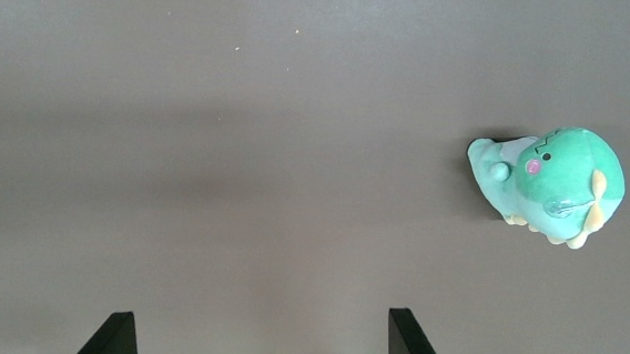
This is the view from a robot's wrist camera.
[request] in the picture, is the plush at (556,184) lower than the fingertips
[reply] no
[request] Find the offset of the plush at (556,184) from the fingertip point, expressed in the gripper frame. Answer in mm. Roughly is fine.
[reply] 292 mm to the right, 2 mm up, 283 mm forward
